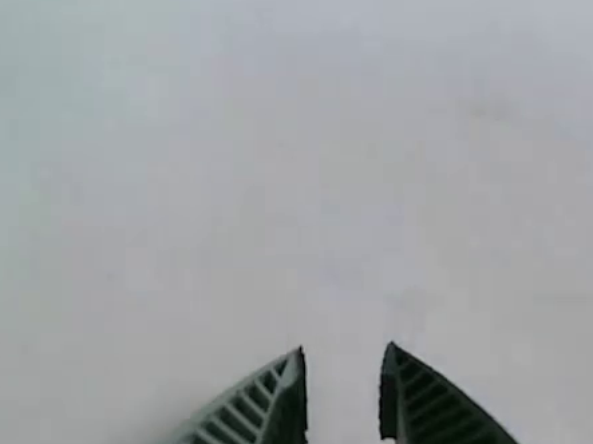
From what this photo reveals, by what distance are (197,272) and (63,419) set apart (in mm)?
50

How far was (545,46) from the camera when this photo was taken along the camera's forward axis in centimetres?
17.0

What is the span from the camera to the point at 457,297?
16.0 centimetres

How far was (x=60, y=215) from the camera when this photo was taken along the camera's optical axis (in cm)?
16.5

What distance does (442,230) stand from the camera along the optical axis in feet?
0.535

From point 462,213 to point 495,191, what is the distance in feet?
0.036

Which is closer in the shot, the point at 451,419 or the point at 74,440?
the point at 451,419

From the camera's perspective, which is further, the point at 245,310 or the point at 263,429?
the point at 245,310

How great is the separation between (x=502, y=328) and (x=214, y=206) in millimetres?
84

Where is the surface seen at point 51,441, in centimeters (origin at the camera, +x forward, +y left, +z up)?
(15.7, 6.2, -5.6)

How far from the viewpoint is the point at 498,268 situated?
16.2 centimetres

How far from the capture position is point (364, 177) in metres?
0.166

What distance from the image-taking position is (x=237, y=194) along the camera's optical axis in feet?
0.542

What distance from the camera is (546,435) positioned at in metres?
0.155

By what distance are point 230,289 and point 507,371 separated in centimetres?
7.6

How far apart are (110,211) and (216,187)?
2.9cm

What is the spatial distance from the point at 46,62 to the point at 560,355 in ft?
0.523

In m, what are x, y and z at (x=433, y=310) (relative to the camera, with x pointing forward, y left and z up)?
(0.160, -0.036, -0.024)

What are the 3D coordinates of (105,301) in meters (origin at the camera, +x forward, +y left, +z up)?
(0.162, 0.050, -0.021)

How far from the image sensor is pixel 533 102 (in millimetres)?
168

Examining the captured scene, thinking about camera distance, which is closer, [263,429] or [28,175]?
[263,429]
